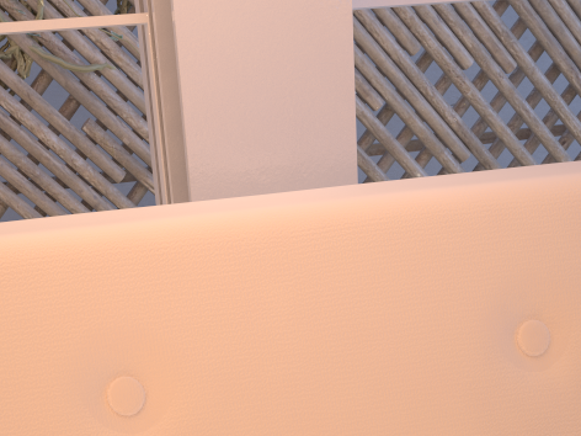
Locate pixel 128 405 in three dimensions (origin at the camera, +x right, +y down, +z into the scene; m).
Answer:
(-0.08, 0.09, 0.49)

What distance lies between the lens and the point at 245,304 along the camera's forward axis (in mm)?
519

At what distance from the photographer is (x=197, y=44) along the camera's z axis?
35.1 inches

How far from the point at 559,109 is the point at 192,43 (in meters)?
2.22

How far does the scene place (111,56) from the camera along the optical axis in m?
2.46

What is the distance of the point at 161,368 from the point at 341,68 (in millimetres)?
480

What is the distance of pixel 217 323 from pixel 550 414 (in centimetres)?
19

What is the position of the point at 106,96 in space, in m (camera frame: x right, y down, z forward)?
(-0.41, -0.25, 2.46)

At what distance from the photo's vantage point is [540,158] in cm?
438

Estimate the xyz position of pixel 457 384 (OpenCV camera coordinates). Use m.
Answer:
(0.09, 0.09, 0.54)

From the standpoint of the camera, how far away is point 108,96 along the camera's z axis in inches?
96.7

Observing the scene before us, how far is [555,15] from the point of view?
293 centimetres

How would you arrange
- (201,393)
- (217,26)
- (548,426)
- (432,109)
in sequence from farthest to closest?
1. (432,109)
2. (217,26)
3. (548,426)
4. (201,393)

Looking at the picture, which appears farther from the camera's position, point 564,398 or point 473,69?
point 473,69

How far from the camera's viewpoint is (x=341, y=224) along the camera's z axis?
54 centimetres

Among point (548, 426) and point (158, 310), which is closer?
point (158, 310)

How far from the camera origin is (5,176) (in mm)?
2370

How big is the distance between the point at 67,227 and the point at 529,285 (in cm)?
24

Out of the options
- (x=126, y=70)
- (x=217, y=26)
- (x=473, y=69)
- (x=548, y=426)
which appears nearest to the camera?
(x=548, y=426)

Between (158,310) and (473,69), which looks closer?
(158,310)

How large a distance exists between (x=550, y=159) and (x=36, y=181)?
1435 millimetres

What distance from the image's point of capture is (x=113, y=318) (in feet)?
1.64

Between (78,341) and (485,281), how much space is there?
0.71 feet
